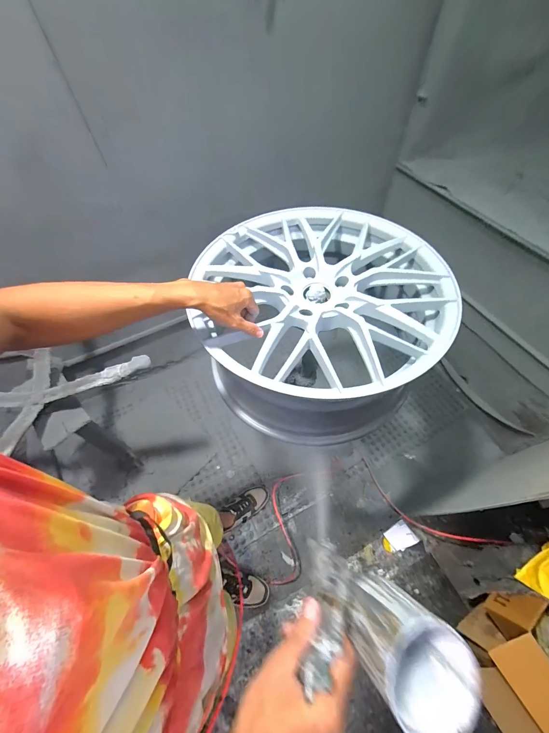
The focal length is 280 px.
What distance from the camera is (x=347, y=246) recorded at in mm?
775

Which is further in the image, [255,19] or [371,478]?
[371,478]

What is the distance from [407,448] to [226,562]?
0.971 meters

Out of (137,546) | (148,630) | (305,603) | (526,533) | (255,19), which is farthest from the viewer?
(526,533)

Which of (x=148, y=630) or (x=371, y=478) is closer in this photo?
(x=148, y=630)

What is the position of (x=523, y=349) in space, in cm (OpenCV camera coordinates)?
(104.8, -7.0, 119.8)

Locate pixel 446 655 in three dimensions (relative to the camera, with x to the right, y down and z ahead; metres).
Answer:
(0.153, 0.257, 0.253)

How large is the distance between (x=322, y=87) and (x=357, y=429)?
1048mm

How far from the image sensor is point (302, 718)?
23.9 centimetres

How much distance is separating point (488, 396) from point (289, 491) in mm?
1017

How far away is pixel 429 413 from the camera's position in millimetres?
1472

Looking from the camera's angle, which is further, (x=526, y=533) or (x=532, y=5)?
(x=526, y=533)

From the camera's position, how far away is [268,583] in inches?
43.48

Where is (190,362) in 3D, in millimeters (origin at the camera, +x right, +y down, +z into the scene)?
(-503, -24, 1698)

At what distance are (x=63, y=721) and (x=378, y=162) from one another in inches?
64.02

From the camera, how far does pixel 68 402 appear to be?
85.8cm

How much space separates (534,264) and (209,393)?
153.1cm

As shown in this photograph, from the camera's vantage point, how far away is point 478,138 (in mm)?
1099

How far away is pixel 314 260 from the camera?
0.661 meters

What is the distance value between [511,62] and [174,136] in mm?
1121

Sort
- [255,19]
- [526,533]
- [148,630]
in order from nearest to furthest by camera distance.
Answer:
[148,630] → [255,19] → [526,533]

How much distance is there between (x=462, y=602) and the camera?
1.066 metres

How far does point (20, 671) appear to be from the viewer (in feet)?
0.422
